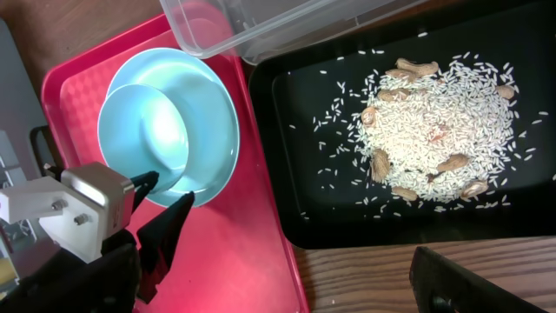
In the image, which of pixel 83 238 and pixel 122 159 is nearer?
pixel 83 238

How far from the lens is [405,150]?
26.4 centimetres

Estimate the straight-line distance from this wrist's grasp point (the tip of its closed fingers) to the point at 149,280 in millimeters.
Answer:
190

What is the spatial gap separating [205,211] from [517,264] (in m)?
0.329

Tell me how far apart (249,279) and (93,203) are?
228mm

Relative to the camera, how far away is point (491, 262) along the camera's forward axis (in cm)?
26.8

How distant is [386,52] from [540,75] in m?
0.120

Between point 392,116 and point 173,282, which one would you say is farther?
point 173,282

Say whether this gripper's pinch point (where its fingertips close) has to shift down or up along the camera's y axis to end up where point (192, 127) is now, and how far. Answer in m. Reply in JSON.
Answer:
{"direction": "up", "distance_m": 0.062}

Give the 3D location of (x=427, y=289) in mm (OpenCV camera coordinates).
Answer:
(46, 40, 85)

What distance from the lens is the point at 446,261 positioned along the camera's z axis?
7.9 centimetres

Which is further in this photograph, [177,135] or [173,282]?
[173,282]

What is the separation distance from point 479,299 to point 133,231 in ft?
1.390

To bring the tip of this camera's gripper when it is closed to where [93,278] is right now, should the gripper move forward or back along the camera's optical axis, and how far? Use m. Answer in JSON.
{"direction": "back", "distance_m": 0.024}

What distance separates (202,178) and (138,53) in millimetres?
169

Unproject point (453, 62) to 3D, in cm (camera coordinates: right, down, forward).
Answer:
(15.3, -8.0, 24.0)

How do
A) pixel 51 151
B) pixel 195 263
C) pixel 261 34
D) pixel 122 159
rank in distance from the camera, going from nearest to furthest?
1. pixel 261 34
2. pixel 122 159
3. pixel 195 263
4. pixel 51 151

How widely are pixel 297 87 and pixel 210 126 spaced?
97mm

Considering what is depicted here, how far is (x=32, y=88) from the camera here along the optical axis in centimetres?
40.2

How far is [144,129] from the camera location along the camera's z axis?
13.30 inches

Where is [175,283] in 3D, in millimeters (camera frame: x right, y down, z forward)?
(-142, 179, 396)

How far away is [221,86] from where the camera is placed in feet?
0.952

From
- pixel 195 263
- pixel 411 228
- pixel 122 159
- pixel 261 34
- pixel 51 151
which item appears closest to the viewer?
pixel 261 34

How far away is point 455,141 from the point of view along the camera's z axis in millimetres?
250

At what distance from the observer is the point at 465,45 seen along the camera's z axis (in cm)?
23.5

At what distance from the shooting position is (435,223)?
26.7cm

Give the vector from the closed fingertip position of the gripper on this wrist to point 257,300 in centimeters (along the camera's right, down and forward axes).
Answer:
(-2.2, 14.9, 26.3)
